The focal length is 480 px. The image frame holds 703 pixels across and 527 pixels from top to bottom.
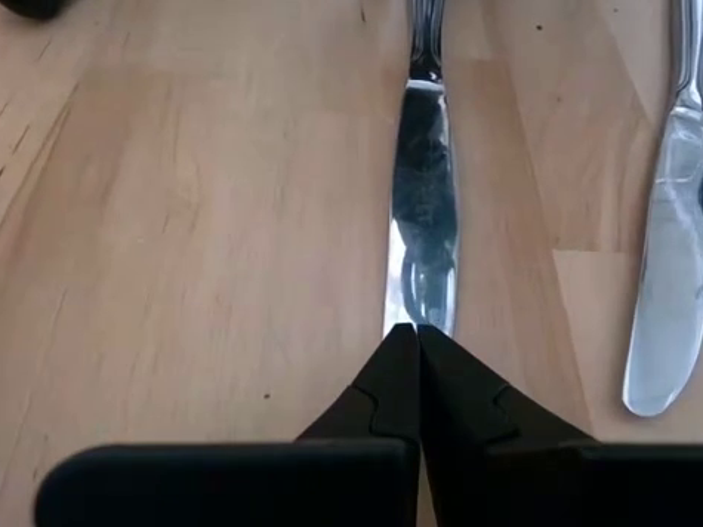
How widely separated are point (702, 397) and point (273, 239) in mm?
124

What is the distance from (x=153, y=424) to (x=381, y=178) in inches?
3.64

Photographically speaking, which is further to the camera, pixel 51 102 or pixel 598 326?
pixel 51 102

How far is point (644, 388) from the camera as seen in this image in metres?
0.121

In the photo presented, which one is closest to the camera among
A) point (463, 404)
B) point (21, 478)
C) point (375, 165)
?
point (463, 404)

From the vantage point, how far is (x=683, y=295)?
0.130 meters

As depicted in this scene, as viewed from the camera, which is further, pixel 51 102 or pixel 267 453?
pixel 51 102

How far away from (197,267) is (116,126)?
59mm

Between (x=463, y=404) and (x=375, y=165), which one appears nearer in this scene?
(x=463, y=404)

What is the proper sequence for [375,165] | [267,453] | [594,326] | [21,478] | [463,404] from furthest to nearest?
[375,165]
[594,326]
[21,478]
[463,404]
[267,453]

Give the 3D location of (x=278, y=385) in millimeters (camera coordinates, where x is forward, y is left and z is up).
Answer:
(119, 18, -30)

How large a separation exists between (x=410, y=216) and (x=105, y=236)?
0.087m

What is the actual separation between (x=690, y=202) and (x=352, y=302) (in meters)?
0.110

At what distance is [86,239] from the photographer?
136 mm

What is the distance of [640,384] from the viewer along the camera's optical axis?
12.2cm

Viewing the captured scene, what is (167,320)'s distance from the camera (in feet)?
0.415

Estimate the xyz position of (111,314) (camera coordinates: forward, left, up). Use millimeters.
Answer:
(127, 62, -13)

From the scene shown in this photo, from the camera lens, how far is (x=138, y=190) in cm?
14.4

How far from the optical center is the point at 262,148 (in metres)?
0.153

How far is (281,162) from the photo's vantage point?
15.1cm

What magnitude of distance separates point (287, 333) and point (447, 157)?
0.239 feet

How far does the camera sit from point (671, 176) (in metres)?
0.149

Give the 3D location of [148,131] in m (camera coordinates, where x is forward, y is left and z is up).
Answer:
(0.154, 0.064, 0.042)
